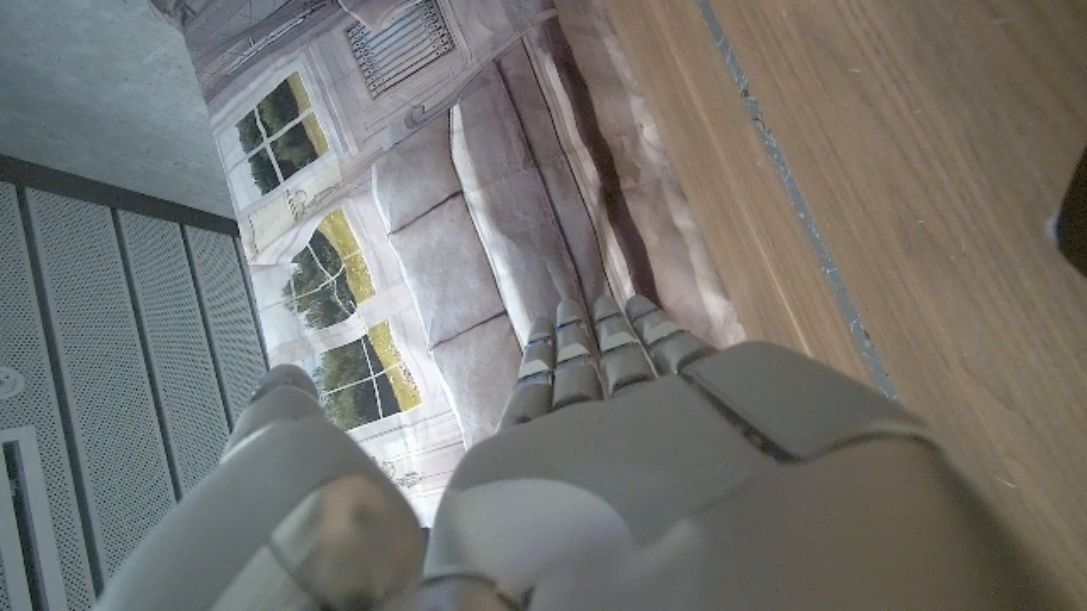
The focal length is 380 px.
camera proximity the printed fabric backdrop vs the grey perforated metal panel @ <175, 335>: the printed fabric backdrop
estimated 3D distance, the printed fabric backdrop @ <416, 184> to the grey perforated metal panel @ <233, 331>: 129 centimeters
